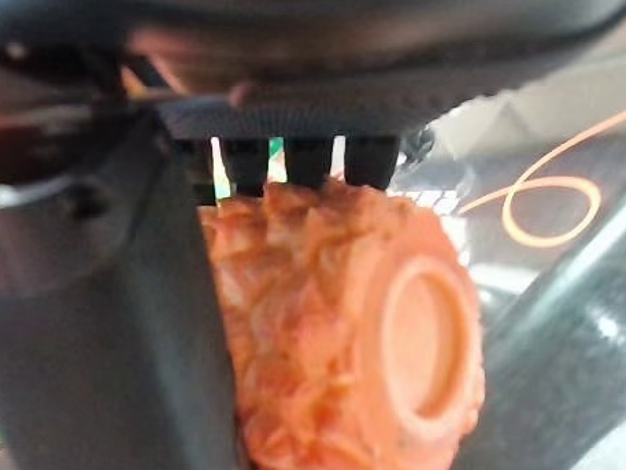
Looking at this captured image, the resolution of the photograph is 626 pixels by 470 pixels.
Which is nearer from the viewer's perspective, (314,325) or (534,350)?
(314,325)

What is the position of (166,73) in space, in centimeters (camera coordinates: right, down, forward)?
(-1.8, -2.0, 5.0)

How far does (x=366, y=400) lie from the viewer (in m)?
0.077

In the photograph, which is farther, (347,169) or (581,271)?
(581,271)

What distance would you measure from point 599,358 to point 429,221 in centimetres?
15.7

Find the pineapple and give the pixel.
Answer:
(343, 343)

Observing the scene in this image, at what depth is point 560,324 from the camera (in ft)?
0.747

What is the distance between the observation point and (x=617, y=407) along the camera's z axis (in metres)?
0.183

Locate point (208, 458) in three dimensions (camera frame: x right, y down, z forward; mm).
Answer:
(-16, 34, 61)

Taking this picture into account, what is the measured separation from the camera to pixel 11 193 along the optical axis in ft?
0.126

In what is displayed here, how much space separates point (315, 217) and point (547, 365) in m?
0.187

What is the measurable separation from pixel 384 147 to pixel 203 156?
0.148ft

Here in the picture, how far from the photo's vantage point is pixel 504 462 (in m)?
0.201

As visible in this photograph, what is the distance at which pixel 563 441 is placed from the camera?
18.9 cm

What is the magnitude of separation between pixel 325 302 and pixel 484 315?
221mm

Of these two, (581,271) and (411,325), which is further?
(581,271)

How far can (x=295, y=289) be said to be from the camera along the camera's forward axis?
79mm

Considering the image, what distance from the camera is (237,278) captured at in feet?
0.271
